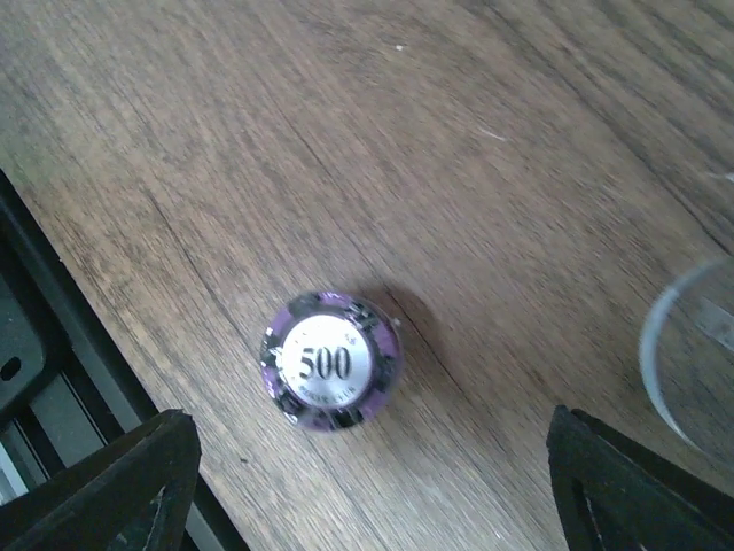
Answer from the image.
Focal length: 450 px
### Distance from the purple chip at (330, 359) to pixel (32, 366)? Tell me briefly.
~12.5 cm

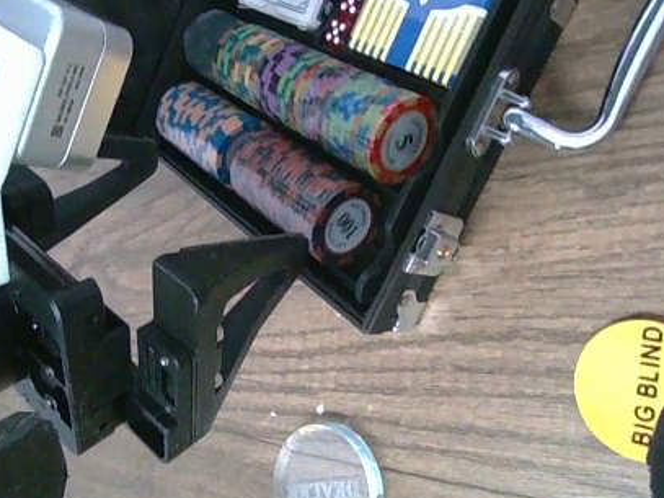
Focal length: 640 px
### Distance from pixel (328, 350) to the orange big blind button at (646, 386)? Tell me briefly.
~14.9 cm

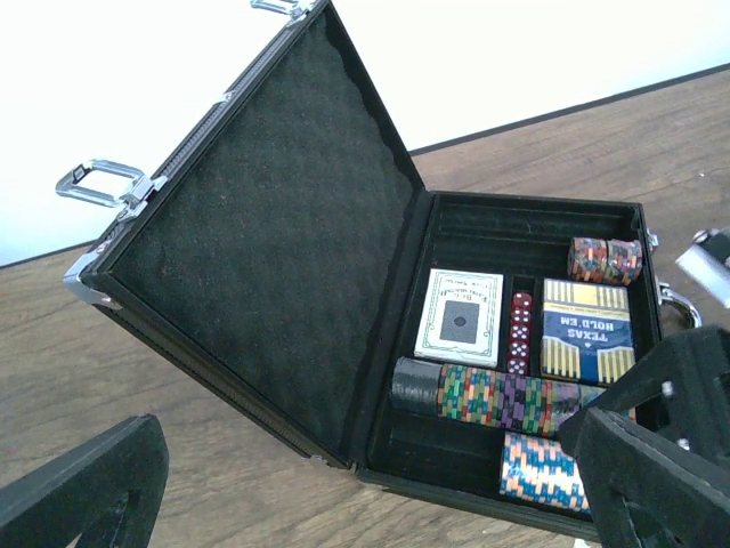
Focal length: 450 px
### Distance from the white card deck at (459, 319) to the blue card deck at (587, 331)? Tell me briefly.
~10.0 cm

